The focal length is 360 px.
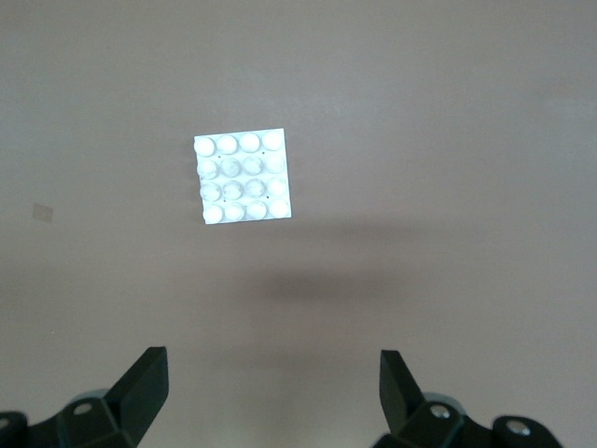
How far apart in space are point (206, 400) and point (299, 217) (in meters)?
0.341

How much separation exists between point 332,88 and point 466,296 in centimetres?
37.0

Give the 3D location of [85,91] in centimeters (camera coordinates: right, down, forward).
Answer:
(-30.9, -19.3, 51.3)

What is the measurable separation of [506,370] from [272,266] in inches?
15.94

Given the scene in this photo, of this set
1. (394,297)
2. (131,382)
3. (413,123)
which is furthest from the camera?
(394,297)

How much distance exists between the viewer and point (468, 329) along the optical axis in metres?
0.559

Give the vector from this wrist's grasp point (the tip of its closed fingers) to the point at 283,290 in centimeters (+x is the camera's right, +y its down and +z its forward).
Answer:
(-1.6, 4.1, 39.2)

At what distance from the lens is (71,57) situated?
50.6 centimetres

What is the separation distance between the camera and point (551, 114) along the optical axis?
505mm

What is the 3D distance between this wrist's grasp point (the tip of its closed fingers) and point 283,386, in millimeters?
464

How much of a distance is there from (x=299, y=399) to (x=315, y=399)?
0.026 m

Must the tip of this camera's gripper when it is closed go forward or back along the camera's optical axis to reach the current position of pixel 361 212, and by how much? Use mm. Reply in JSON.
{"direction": "forward", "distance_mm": 370}

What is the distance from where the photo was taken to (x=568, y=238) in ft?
1.748

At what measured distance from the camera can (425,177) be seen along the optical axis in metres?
0.523

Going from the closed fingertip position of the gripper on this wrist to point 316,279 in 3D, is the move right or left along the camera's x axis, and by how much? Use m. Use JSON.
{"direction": "right", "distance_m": 0.035}

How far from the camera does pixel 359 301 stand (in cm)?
55.6

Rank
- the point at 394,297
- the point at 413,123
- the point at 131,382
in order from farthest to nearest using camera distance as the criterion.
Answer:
the point at 394,297
the point at 413,123
the point at 131,382

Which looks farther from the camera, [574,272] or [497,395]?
[497,395]

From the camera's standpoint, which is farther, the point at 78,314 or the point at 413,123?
the point at 78,314

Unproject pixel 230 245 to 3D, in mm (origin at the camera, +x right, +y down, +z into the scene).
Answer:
(-106, 30, 547)

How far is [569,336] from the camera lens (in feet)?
1.826

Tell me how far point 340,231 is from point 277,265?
0.109 m

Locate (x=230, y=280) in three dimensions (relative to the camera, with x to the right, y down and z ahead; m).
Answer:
(-0.107, 0.084, 0.555)

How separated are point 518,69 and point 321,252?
376mm

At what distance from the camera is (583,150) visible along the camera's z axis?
512 mm

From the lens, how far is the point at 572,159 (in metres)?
0.514

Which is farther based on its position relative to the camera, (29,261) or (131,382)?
(29,261)
